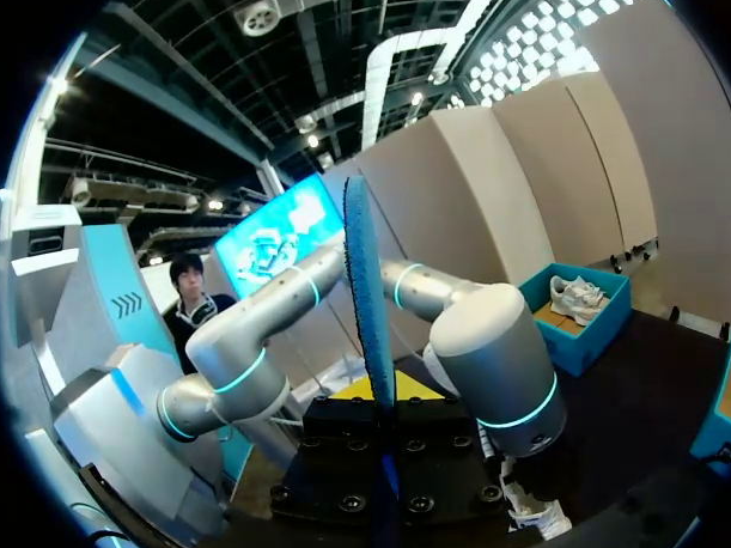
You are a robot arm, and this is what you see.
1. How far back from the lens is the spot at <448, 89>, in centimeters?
About 482.4 cm from the camera.
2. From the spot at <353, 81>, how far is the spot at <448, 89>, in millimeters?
Somewhere around 2349 mm.
